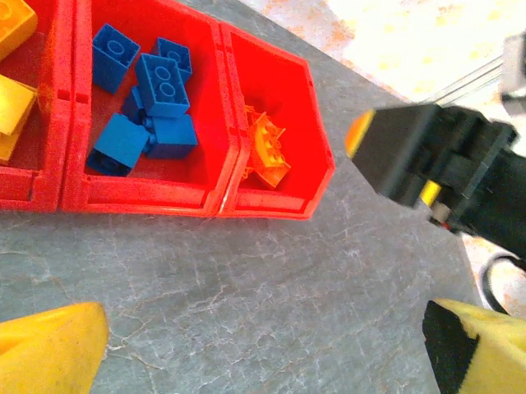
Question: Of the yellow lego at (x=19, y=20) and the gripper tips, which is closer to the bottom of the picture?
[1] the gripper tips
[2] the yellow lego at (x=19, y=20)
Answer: 1

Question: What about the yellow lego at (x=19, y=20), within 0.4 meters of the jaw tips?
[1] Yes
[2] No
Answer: 1

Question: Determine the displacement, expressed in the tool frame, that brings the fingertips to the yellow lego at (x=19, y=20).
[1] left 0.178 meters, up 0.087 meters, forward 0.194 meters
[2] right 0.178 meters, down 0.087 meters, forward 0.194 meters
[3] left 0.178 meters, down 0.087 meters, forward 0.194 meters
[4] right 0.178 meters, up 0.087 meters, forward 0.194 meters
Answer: 1

